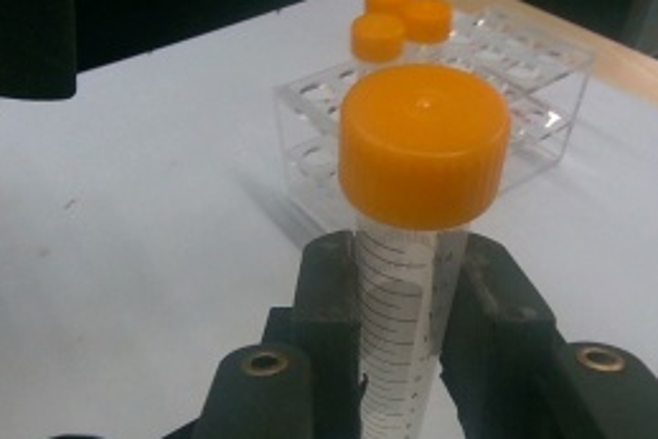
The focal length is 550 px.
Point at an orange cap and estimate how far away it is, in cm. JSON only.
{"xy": [377, 29], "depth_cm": 21.1}
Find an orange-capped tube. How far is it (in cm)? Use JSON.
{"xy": [425, 117], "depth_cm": 6.4}
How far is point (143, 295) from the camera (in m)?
0.283
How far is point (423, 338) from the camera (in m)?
0.092
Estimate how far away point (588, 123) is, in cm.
37.7
